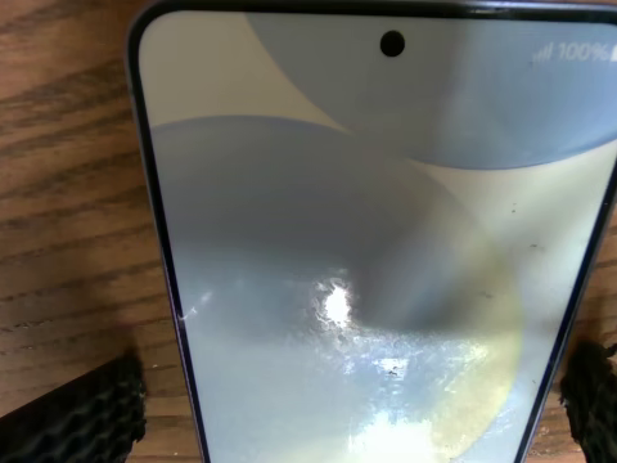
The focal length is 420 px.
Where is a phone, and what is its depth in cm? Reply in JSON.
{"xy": [388, 140], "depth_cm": 6.3}
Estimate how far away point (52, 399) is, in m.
0.071
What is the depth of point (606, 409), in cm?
7.3
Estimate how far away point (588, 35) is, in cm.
5.7
